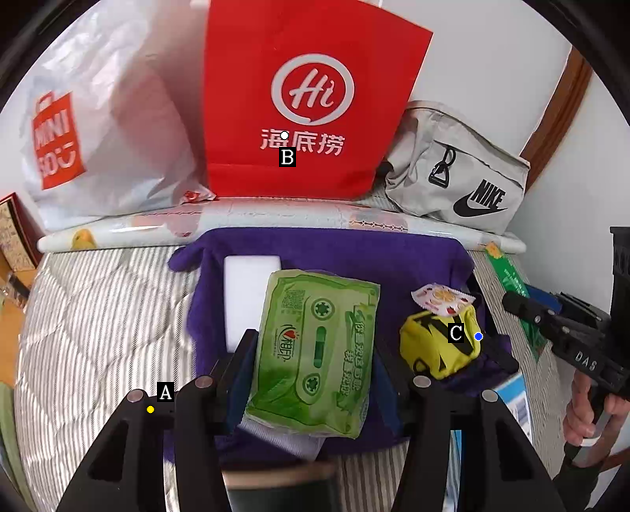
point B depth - 23.8 cm
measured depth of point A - 6.2 cm
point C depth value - 21.8 cm
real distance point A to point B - 27.0 cm
